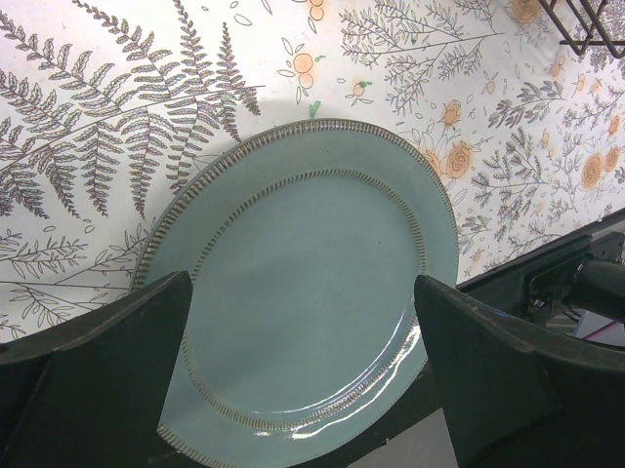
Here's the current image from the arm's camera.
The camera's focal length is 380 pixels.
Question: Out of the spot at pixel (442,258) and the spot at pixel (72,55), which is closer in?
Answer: spot at pixel (72,55)

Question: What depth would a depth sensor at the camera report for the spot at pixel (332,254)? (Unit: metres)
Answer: 0.238

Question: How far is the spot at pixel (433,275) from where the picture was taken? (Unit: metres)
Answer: 0.274

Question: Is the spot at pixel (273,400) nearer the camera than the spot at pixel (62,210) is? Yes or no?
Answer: no

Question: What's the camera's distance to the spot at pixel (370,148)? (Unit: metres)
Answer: 0.212

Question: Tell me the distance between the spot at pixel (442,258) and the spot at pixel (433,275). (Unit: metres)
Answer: 0.014

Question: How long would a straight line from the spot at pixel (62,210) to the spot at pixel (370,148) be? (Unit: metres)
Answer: 0.160

